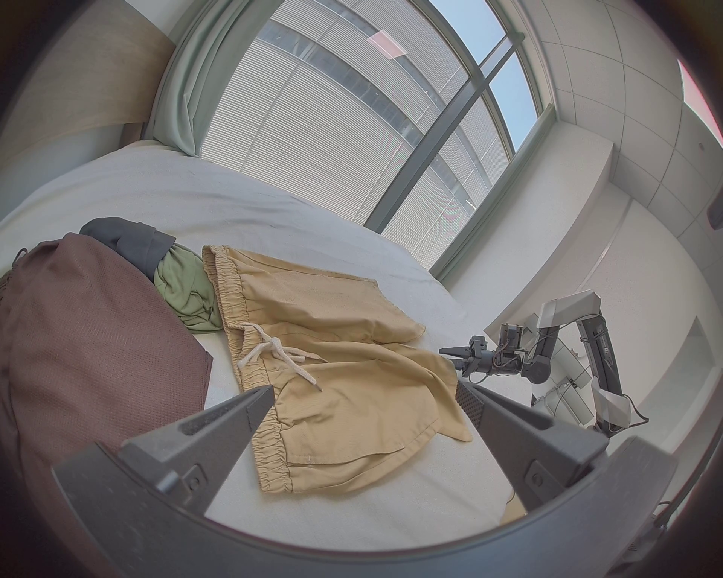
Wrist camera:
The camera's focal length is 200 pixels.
[request] Check: the spot at pixel x=278, y=353 nearer than 110 millimeters to camera?
1: No
2: Yes
[reply] 1
[request] Need to know if the spot at pixel x=500, y=142 is further from the camera than the spot at pixel x=273, y=458.
1: Yes
2: No
[reply] 1
[request] Is the spot at pixel x=515, y=193 nearer than 3700 millimeters to the camera or not?
1: Yes
2: No
[reply] 1
[request] Checking: how far is the spot at pixel x=326, y=259 from my camera right now?
1: 563 millimeters
2: 335 millimeters
[reply] 1
[request] Which one is more in the foreground, the spot at pixel x=536, y=358 or the spot at pixel x=473, y=221?
1: the spot at pixel x=473, y=221
2: the spot at pixel x=536, y=358
[reply] 2
